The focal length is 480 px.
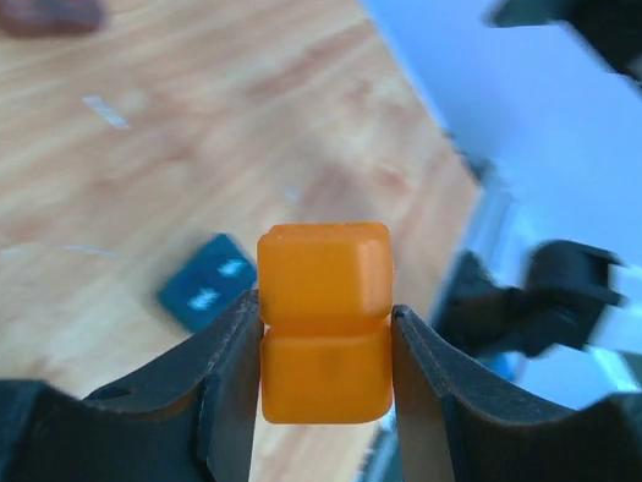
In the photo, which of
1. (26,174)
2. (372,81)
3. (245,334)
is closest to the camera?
(245,334)

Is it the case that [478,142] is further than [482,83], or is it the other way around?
[478,142]

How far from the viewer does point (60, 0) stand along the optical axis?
27.1cm

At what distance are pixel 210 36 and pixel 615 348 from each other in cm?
40.7

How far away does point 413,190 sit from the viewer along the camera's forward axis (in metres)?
0.510

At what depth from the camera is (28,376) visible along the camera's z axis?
0.735 feet

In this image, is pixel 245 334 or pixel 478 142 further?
pixel 478 142

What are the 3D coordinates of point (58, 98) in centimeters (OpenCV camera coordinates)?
(-15.1, -8.2, 27.6)

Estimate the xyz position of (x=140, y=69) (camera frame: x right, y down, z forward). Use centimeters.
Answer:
(-12.1, -11.5, 32.1)

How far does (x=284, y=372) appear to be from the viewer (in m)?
0.129

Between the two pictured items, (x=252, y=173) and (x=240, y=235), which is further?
(x=252, y=173)

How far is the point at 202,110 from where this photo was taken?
1.139 ft

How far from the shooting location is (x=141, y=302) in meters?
0.272

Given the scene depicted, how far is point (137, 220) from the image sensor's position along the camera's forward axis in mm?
286

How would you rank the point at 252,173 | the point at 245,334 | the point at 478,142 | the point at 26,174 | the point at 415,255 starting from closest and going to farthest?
the point at 245,334
the point at 26,174
the point at 252,173
the point at 415,255
the point at 478,142

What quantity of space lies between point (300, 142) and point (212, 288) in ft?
0.581

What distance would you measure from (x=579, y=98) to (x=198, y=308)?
1.834 ft

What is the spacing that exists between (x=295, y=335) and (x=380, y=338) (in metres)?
0.023

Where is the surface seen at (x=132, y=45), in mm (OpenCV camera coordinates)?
(-126, -131, 323)

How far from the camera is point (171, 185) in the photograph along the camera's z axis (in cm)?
31.0

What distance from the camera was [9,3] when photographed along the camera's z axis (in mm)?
251

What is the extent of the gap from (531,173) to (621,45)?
49.6cm
